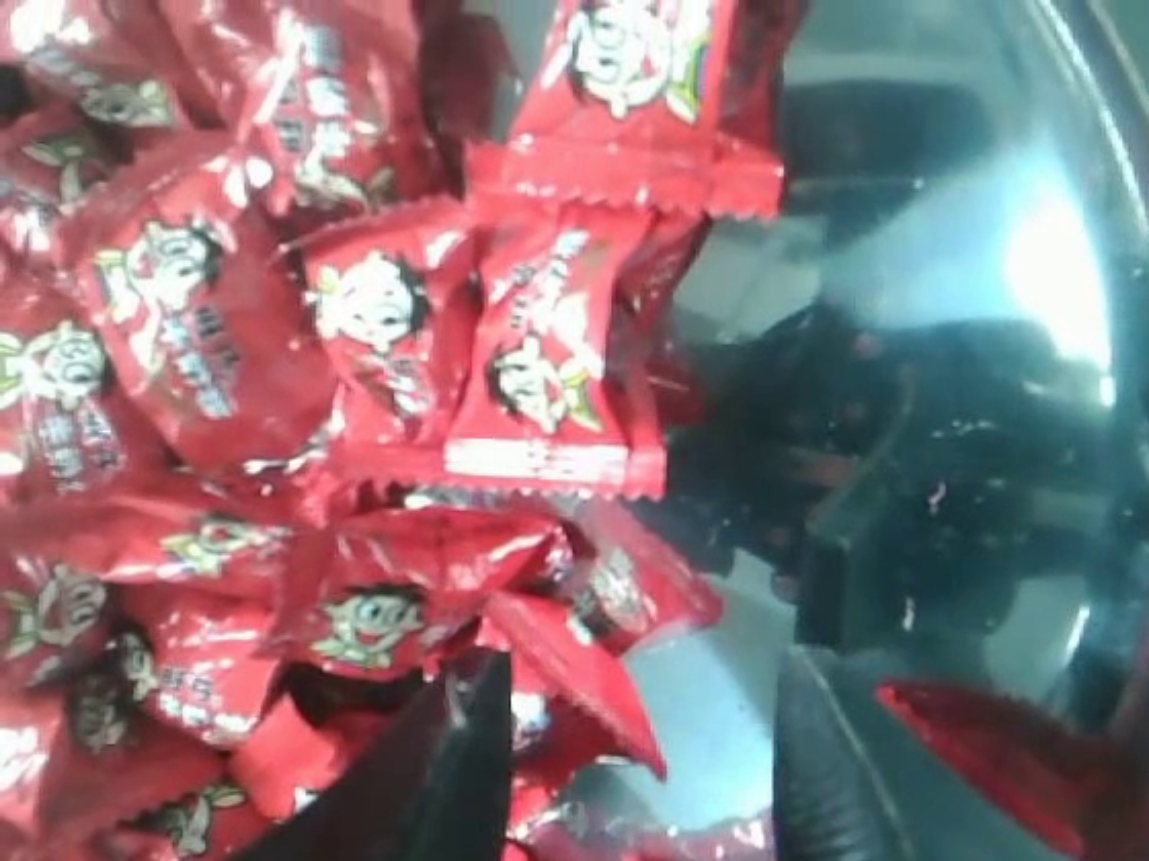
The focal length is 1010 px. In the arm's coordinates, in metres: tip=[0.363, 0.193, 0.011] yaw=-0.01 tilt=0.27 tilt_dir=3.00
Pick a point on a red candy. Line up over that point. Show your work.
Red candy: pixel (575, 689)
Spot straight below the gripper: (686, 640)
Error right in the image ≈ -0.011 m
Error up in the image ≈ -0.002 m
Image right, in the arm's axes = (cos(yaw), sin(yaw)) = (cos(-0.01), sin(-0.01)) = (1.000, -0.010)
Image up, in the arm's axes = (-sin(yaw), cos(yaw)) = (0.010, 1.000)
Move = error right × image right + error up × image up = -0.011 × (1.000, -0.010) + (-0.002) × (0.010, 1.000) = (-0.011, -0.002) m
Goal = tip + move = (0.363, 0.193) + (-0.011, -0.002) = (0.352, 0.191) m
Distance to move = √((-0.011)² + (-0.002)²) = 0.011 m
Lined up to begin with (within 0.02 m)? 0.011 < 0.02, so yes
